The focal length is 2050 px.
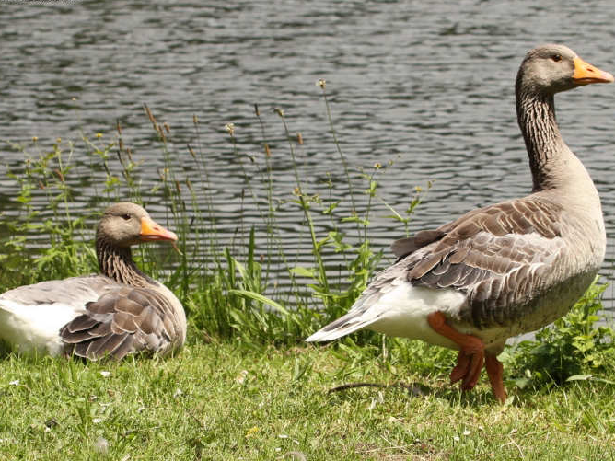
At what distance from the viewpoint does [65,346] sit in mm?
13412

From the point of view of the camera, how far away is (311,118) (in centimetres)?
3153

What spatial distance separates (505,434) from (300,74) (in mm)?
26788

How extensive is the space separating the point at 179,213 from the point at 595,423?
12942 millimetres

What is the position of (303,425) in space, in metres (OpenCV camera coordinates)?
(-0.02, 1.04, 10.88)

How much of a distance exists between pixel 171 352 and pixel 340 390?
226 centimetres

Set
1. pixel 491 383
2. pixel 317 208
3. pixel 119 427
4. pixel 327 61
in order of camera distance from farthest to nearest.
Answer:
pixel 327 61
pixel 317 208
pixel 491 383
pixel 119 427

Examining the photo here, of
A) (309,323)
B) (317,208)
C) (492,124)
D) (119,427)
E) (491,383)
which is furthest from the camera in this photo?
(492,124)

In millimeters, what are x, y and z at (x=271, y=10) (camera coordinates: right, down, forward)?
(-898, -5434, 50647)

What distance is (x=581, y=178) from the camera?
43.3ft

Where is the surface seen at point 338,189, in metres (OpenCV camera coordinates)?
(0.38, -0.50, 25.00)

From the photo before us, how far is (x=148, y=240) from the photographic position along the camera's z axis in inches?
603

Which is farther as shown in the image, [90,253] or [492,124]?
[492,124]

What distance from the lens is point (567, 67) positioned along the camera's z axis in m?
13.6

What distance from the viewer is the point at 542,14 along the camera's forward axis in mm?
46566

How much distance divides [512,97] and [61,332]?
20.6 meters

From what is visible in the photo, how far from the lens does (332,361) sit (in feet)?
48.3

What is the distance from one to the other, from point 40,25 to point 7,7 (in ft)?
20.1

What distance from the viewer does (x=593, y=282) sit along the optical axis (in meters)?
13.8

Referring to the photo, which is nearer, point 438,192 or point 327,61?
point 438,192

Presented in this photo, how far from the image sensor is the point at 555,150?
44.2ft

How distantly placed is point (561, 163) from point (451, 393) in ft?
5.82

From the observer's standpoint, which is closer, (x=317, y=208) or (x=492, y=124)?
(x=317, y=208)
